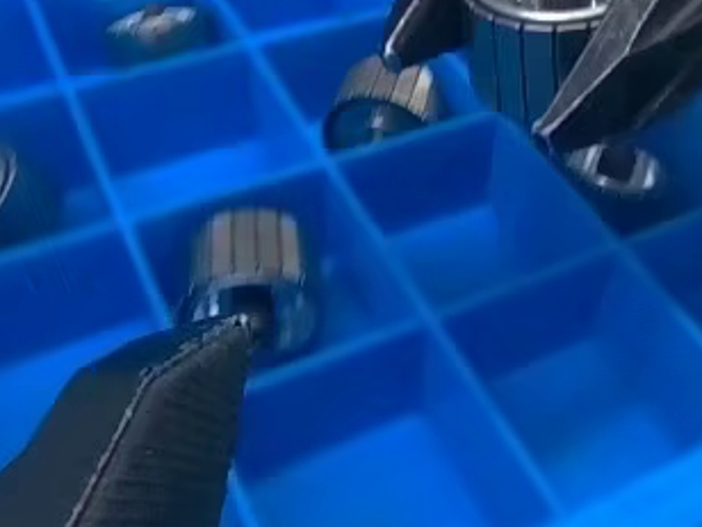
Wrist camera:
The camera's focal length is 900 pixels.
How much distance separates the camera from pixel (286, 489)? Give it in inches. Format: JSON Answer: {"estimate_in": 8.1}
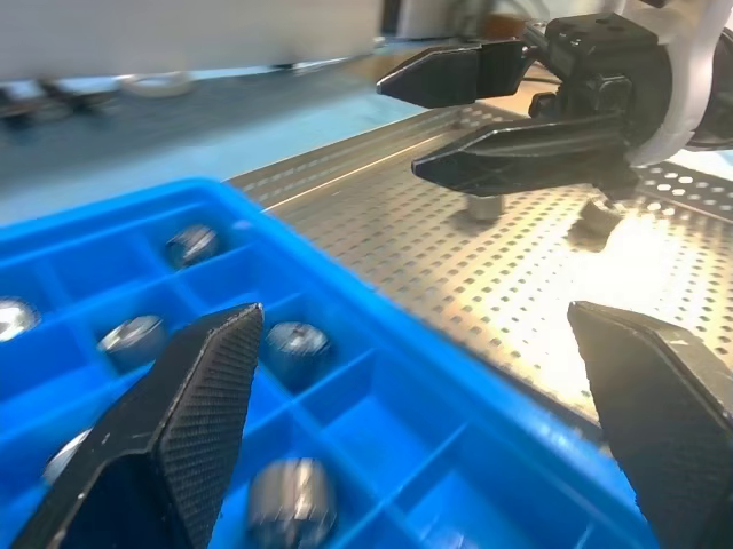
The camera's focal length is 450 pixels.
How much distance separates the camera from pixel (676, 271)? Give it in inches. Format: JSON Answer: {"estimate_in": 14.8}
